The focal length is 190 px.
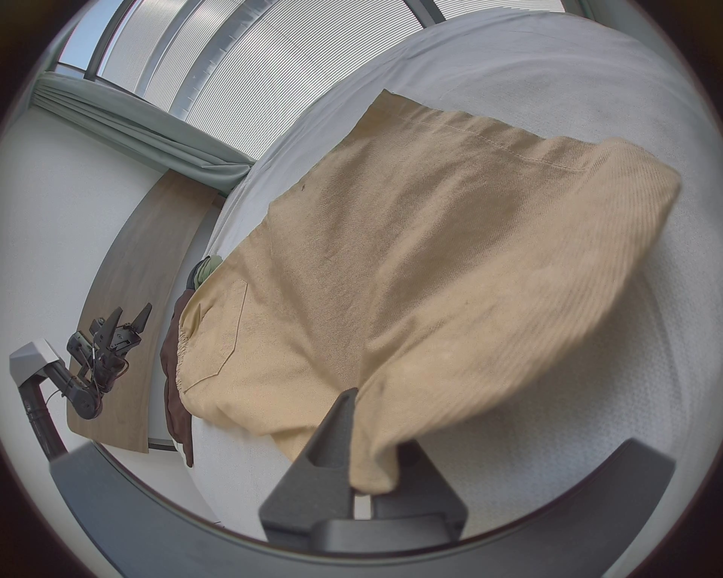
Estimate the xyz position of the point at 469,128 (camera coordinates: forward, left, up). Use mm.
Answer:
(80, -60, 89)

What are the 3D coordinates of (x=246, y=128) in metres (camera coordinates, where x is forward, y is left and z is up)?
(0.824, 0.654, 0.926)

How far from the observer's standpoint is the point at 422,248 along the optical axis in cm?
8.1

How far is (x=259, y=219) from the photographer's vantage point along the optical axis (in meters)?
0.307

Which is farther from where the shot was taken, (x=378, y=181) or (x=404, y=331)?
(x=378, y=181)

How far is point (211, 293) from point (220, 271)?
0.040 metres

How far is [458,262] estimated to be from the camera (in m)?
0.074

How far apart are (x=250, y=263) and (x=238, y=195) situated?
69.7cm

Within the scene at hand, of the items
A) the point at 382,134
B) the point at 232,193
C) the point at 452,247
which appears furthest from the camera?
the point at 232,193

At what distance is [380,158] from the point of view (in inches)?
4.97

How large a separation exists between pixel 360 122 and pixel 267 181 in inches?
13.74

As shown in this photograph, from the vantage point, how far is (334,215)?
14.1 centimetres

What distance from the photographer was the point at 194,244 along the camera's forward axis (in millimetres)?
869

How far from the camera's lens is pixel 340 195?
0.144m

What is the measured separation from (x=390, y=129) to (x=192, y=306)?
0.370 meters

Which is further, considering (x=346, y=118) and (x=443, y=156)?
(x=346, y=118)

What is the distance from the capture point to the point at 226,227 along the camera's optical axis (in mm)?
529

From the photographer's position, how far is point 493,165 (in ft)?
0.227

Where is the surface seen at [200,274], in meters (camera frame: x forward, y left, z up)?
(0.398, 0.395, 0.038)

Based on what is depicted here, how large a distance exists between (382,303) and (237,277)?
22.0cm

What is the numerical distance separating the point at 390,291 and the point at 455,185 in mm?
56

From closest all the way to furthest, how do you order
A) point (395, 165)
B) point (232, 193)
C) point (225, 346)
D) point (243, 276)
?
point (395, 165) < point (225, 346) < point (243, 276) < point (232, 193)

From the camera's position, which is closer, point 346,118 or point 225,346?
point 225,346
